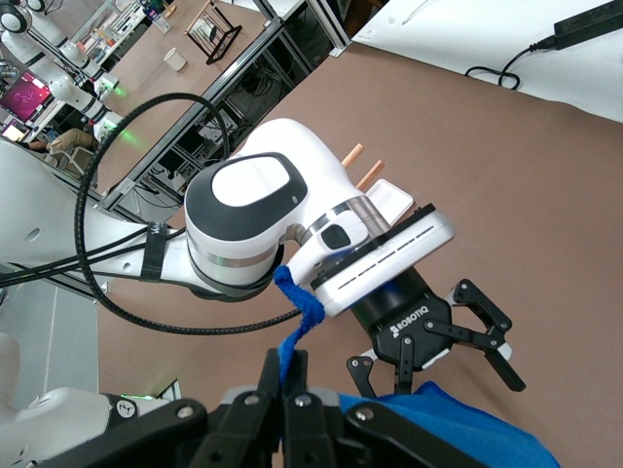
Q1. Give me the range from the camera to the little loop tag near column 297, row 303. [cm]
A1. Maybe 15.0 cm.

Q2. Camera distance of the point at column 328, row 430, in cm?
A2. It's roughly 10.7 cm from the lens.

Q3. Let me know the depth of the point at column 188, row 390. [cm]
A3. The depth is 80.4 cm.

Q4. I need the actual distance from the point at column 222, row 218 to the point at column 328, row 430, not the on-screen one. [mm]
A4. roughly 213 mm

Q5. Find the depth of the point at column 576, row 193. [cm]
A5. Estimated at 55.5 cm.

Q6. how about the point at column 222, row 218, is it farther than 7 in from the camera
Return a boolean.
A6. True

